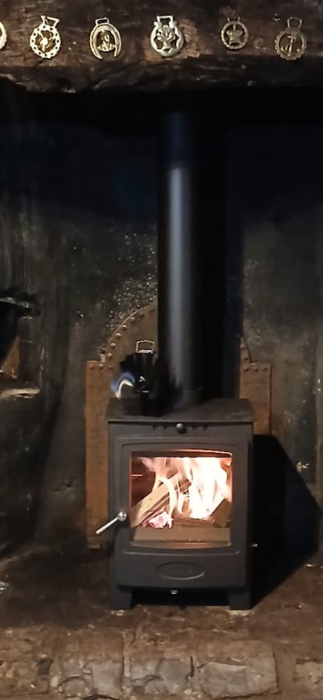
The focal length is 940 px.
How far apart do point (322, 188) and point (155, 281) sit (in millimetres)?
612

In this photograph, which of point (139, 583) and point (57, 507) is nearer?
point (139, 583)

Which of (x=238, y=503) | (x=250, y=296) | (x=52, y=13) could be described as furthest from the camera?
(x=250, y=296)

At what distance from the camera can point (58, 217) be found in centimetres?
298

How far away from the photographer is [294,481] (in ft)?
10.1

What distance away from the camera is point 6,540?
2961 millimetres

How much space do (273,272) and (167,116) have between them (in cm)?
66

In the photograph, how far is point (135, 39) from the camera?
218 centimetres

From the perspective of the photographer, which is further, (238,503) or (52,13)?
(238,503)

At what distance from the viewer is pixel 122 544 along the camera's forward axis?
8.48ft

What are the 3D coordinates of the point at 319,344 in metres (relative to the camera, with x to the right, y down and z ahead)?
(0.51, -0.02, 3.05)

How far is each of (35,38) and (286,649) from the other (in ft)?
5.44

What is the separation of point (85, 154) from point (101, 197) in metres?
0.14

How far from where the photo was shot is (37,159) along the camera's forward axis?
292 cm

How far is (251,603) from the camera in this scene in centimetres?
270

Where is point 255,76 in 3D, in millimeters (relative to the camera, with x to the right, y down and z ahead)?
(228, -663, 2268)

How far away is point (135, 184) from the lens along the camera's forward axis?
9.86 feet

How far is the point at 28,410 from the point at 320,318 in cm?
98

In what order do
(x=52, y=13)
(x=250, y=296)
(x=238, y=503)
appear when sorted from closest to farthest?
(x=52, y=13)
(x=238, y=503)
(x=250, y=296)

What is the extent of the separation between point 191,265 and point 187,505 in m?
0.69

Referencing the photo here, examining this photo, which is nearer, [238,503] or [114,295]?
[238,503]

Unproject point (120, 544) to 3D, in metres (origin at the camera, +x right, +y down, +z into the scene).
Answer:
(-0.11, 0.54, 2.59)

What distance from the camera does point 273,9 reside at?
218 centimetres
